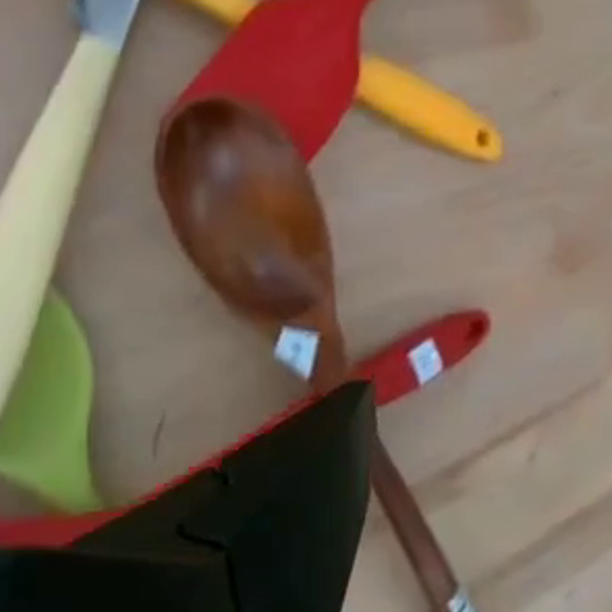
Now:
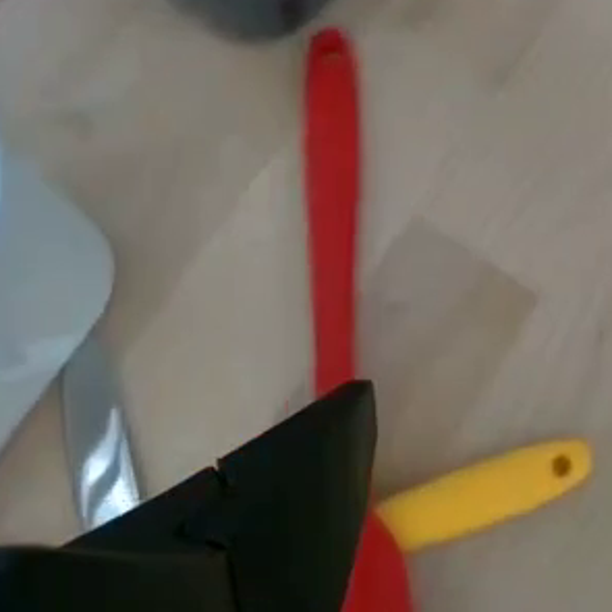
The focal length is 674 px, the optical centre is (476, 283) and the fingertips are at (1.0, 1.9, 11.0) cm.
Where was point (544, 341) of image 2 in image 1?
[518, 62]
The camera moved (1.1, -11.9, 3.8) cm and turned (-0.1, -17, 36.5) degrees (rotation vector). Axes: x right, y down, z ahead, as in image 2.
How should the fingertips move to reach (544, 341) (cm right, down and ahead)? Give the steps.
Match in image 1: (518, 62)
Lens distortion: small
With the camera's turn undone = (518, 62) rotated by (0.1, 17, -36.5) degrees = (565, 10)
Shift in y = 10 - 341 = -331 px
Pixels from centre = 10 - 283 = -273 px
Depth = (focal length * move down - pixels from centre * move ahead) / shift = (674 * (-11.9) - (-273) * 3.8) / (-331) = (-8020.6 - (-1037.4)) / (-331) = -6983.2 / (-331) = 21.1 cm
Right of the camera = (x - centre x) * depth / focal length = (544 - 476) * 21.1 / 674 = 2.1 cm
Down from the camera = (y - centre y) * depth / focal length = (341 - 283) * 21.1 / 674 = 1.8 cm
Offset = (right, down, depth) - fingertips = (2.1, 1.8, 21.1) - (1.0, 1.9, 11.0) = (1.1, -0.1, 10.1) cm
Is that point where the fingertips would close? no
